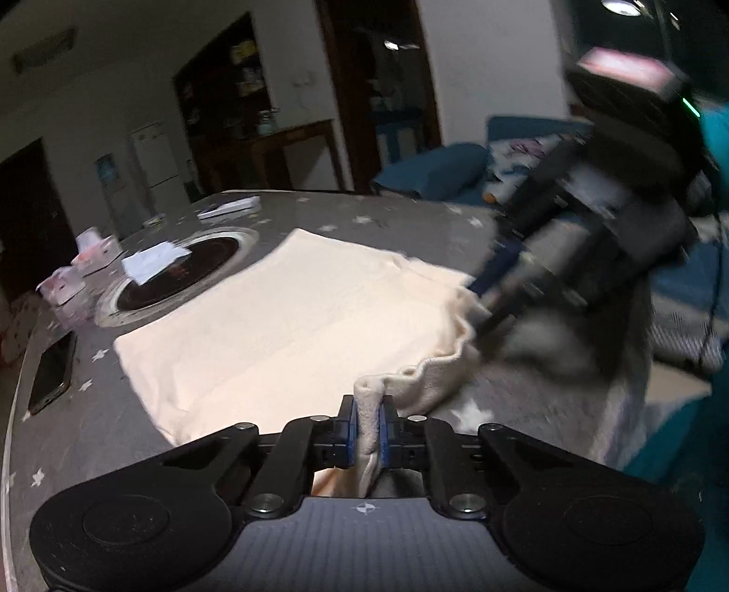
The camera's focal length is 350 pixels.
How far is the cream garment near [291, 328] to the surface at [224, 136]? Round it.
171 in.
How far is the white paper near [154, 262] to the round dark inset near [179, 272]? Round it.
5 in.
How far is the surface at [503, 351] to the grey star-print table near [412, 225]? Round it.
10 in.
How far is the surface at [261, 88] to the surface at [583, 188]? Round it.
140 in.
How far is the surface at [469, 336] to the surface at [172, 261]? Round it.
21 in.
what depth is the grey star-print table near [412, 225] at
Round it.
17 in.
